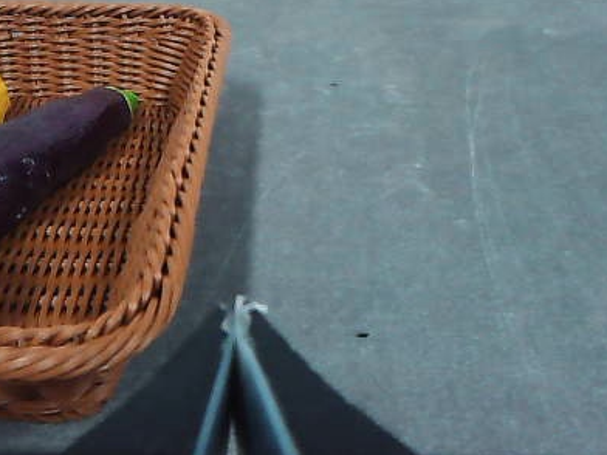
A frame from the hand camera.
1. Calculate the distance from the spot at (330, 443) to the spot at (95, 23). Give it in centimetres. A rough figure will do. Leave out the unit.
38
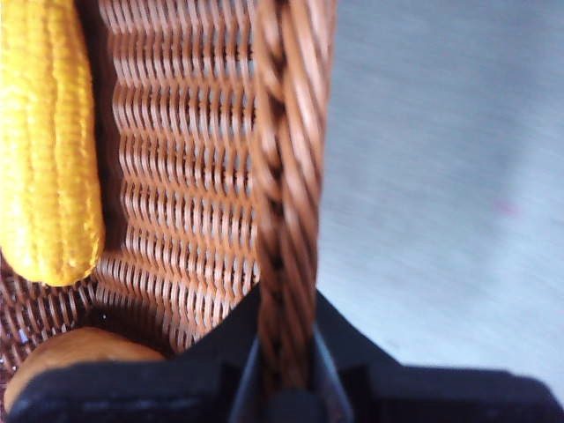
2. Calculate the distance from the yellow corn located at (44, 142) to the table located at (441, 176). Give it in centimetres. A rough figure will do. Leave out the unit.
25
